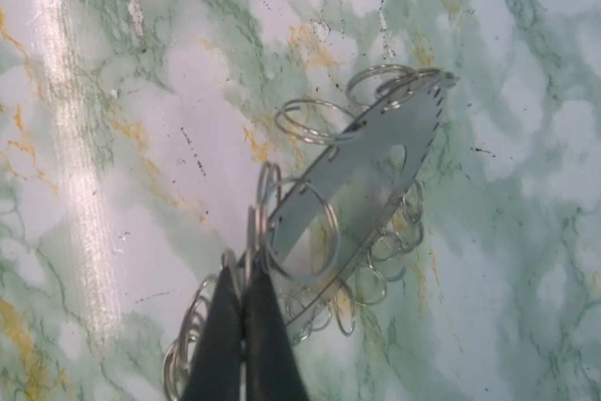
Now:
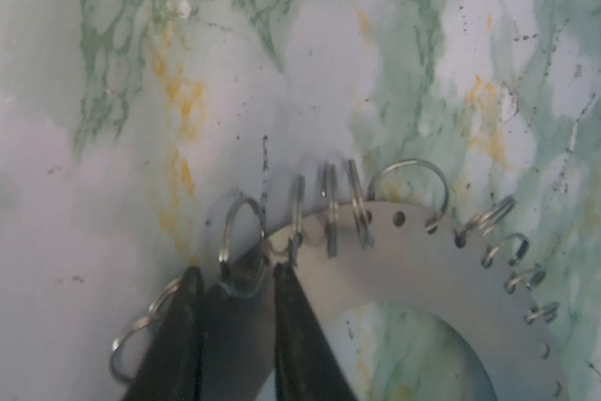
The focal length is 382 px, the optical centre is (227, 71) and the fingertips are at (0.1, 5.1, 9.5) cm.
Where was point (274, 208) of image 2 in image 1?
[203, 158]
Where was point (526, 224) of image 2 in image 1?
[372, 89]
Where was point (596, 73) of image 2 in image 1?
out of view
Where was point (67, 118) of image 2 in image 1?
[89, 168]
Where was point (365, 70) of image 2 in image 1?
[219, 66]
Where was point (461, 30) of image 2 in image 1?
[266, 10]
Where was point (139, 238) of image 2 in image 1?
[145, 204]
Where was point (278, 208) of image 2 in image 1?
[206, 158]
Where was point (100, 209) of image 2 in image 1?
[122, 199]
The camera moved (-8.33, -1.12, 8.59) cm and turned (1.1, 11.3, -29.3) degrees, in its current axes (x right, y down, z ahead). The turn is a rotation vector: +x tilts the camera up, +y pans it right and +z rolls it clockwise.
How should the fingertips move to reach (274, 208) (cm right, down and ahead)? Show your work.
In image 1: (203, 158)
Lens distortion: small
Corrected for the turn = (203, 158) rotated by (-1.1, -11.3, 29.3) degrees = (84, 126)
Shift in x = 84 - 274 = -190 px
Pixels from centre = 84 - 227 = -143 px
Depth = (focal length · move right - pixels from centre · move ahead) / shift = (382 · (-8.33) - (-143) · 8.59) / (-190) = (-3182.06 - (-1228.37)) / (-190) = -1953.69 / (-190) = 10.3 cm
Right of the camera ≈ 1.2 cm
Down from the camera ≈ 3.4 cm
From the fingertips = (right, down, depth) - fingertips = (1.2, 3.4, 10.3) - (0.1, 5.1, 9.5) = (1.1, -1.7, 0.8) cm
Between the fingers? maybe
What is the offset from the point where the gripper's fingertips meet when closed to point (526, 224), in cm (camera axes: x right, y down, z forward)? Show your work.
In image 1: (372, 89)
Lens distortion: small
Corrected for the turn = (372, 89) rotated by (-1.1, -11.3, 29.3) degrees = (267, 142)
Shift in x = 267 - 526 = -259 px
Pixels from centre = 267 - 227 = 40 px
Depth = (focal length · move right - pixels from centre · move ahead) / shift = (382 · (-8.33) - 40 · 8.59) / (-259) = (-3182.06 - 343.6) / (-259) = -3525.66 / (-259) = 13.6 cm
Right of the camera ≈ 10.6 cm
Down from the camera ≈ 5.1 cm
From the fingertips = (right, down, depth) - fingertips = (10.6, 5.1, 13.6) - (0.1, 5.1, 9.5) = (10.5, 0.0, 4.1) cm
Between the fingers? no
